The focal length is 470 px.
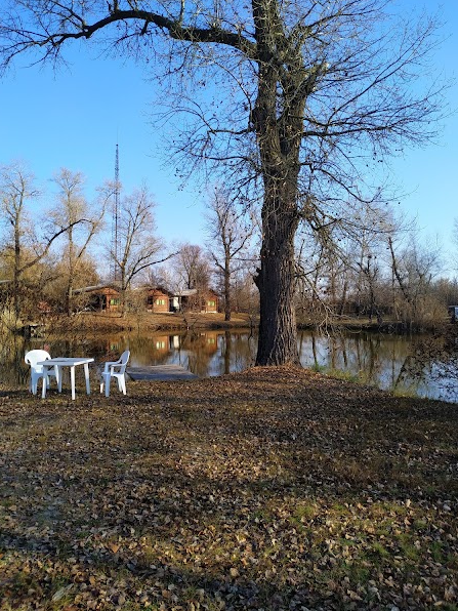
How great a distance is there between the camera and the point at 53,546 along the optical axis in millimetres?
3290

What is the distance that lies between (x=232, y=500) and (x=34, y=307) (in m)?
24.5

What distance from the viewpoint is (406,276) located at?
4198cm

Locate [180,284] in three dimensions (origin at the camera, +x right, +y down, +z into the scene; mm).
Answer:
(-7414, -3229, 71862)

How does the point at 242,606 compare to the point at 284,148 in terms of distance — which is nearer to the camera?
the point at 242,606

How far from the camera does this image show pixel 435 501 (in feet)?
13.6

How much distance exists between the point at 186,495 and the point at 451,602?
86.6 inches

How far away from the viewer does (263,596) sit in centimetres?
286

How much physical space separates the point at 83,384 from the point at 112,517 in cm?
642

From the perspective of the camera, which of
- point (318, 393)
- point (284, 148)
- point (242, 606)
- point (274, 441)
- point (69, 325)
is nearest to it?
point (242, 606)

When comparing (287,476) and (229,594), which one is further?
(287,476)

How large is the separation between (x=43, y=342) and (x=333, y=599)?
23874 mm

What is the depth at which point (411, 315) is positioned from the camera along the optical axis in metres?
34.1

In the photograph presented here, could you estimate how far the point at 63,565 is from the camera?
3.06 metres

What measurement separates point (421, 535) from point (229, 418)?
3395mm

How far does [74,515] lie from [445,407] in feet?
20.0

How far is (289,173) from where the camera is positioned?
9406 millimetres

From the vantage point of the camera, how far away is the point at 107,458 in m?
5.06

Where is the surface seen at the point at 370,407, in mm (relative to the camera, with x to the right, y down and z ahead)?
(2250, 1622, 7402)

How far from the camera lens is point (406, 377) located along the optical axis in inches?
507

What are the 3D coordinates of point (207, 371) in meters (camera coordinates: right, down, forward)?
(-0.83, 2.57, 18.09)

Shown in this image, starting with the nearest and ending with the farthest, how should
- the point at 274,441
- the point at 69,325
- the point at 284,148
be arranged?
the point at 274,441 < the point at 284,148 < the point at 69,325

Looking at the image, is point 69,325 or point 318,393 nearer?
point 318,393
